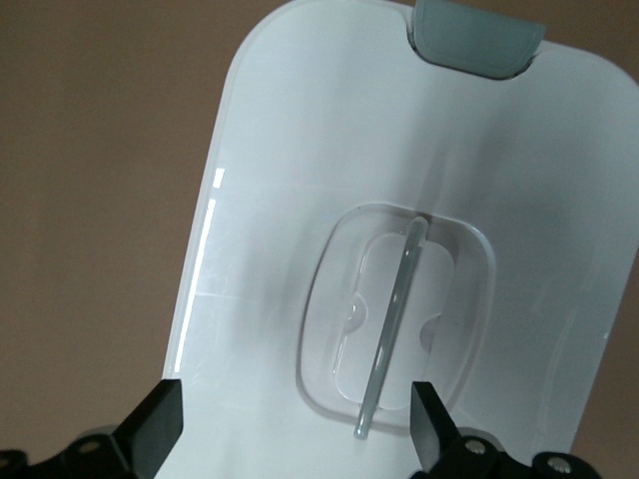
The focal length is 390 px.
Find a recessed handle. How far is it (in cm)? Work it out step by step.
Position in the image: (390, 322)
Edge pixels: (359, 438), (421, 217)
Apparent size = √((421 - 359)² + (438 - 217)²) = 230 px
Physical size ≈ 12.9 cm
Depth = focal length · physical size / apparent size = 390 · 12.9 / 230 = 21.9 cm
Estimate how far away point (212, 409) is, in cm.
22.0
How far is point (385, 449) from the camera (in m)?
0.219
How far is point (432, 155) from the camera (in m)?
0.203
